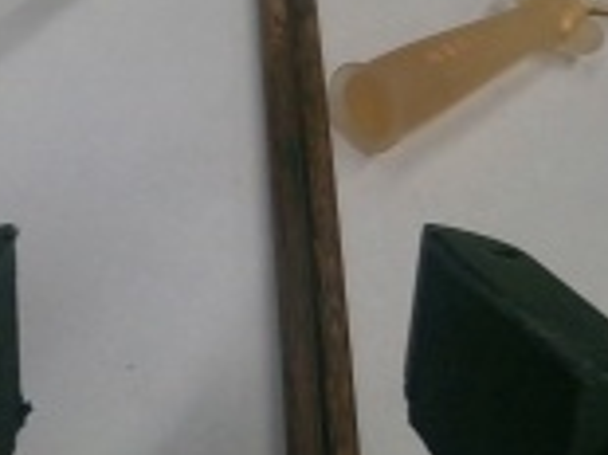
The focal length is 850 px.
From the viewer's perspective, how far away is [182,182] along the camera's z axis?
0.592ft

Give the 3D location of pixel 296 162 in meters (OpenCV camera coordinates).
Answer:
(-0.002, -0.014, 0.188)

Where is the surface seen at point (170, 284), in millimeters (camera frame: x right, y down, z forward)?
(-26, 11, 164)

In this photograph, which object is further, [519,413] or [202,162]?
[202,162]

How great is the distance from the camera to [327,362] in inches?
6.27

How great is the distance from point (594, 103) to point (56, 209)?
13.8 centimetres

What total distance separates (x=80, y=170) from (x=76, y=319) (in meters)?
0.037

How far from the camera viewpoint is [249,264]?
6.75 inches

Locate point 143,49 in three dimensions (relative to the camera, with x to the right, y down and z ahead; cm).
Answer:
(-3.9, -4.3, 20.3)

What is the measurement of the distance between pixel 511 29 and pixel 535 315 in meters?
0.152

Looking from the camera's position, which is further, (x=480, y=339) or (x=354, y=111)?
(x=354, y=111)

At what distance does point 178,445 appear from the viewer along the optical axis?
0.474 feet

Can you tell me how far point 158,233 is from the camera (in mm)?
171

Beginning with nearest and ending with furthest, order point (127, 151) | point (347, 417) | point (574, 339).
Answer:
point (574, 339)
point (347, 417)
point (127, 151)

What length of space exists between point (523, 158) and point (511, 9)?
0.135 ft

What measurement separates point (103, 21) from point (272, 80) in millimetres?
45

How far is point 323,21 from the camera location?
225mm

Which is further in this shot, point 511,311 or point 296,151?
point 296,151

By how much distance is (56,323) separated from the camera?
152 mm

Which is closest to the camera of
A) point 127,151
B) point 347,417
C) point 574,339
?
point 574,339

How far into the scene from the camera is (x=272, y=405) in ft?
0.505

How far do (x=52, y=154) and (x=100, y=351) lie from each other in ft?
0.160

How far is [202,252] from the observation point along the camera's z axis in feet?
0.559
